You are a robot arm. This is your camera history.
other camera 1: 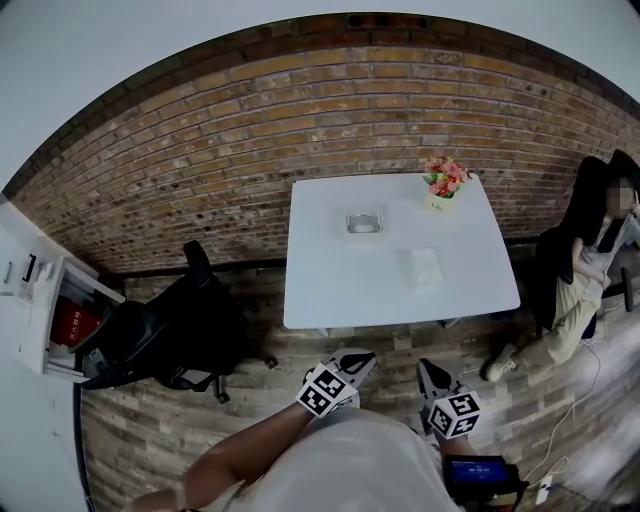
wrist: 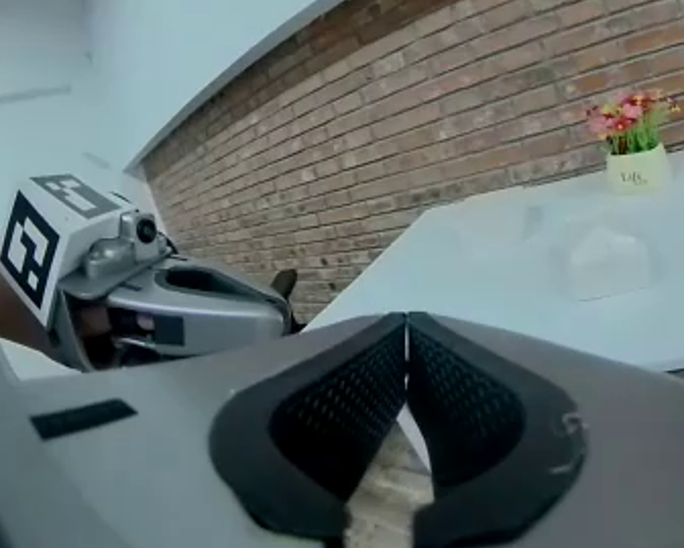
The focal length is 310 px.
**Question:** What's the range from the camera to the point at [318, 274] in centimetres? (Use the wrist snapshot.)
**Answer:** about 136.3 cm

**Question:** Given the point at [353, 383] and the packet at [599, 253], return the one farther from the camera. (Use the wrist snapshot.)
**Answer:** the packet at [599, 253]

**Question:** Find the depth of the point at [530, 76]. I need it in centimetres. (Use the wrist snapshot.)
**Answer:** about 54.5 cm

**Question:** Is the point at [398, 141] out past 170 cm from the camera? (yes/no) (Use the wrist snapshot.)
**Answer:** no

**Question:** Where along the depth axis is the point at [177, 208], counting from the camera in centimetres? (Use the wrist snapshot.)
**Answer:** about 193.4 cm

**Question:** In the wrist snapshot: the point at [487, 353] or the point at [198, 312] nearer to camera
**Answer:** the point at [487, 353]

